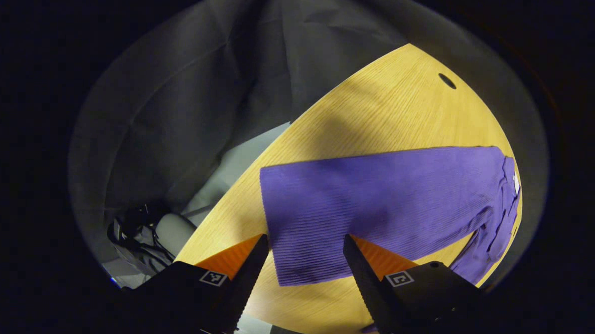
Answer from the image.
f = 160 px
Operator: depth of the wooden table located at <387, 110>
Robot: 6.1in
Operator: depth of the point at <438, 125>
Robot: 5.9in
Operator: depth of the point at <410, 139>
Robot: 5.7in
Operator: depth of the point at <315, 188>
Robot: 5.4in
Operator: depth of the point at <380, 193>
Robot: 5.2in
